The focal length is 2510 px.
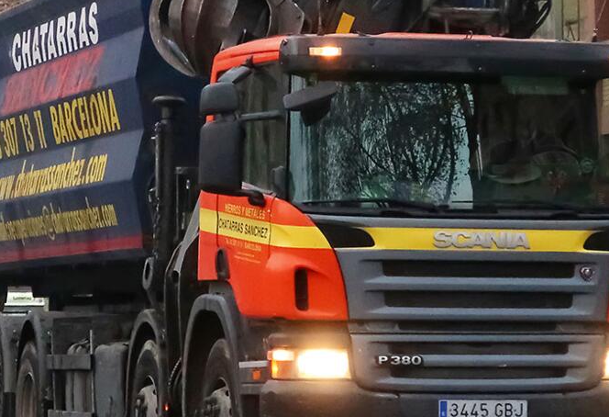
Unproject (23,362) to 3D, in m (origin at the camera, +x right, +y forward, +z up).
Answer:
(-2.26, 20.18, -1.24)

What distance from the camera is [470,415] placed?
14236mm

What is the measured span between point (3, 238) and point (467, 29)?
5.82m

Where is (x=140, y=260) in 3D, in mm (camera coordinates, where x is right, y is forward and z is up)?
(-1108, 16983, -351)

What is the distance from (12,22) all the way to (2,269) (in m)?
2.08

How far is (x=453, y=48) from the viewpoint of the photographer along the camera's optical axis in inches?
573

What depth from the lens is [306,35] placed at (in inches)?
578

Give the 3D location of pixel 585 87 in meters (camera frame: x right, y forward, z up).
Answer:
(1.64, 14.67, 0.70)

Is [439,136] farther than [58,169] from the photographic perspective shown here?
No

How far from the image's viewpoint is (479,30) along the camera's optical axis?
52.2ft

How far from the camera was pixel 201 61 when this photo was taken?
16193 mm

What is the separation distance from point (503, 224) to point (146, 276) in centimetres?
319

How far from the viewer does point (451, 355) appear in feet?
46.9

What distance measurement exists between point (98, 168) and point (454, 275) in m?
4.06

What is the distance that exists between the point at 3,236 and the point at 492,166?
6.96 m

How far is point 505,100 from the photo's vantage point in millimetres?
14519

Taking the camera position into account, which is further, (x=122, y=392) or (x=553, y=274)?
(x=122, y=392)

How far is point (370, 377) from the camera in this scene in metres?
14.2

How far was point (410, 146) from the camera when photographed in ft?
47.1

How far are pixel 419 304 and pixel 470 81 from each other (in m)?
1.35
